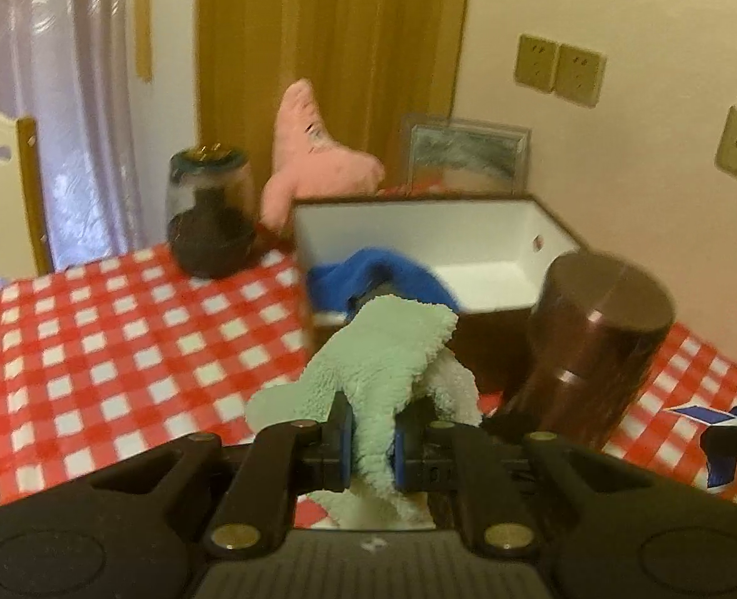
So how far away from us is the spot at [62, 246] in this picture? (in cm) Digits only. 133.6
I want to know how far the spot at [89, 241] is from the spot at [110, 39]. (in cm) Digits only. 67.9
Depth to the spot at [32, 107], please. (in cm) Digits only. 104.3
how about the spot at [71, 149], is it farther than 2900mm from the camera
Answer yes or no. No
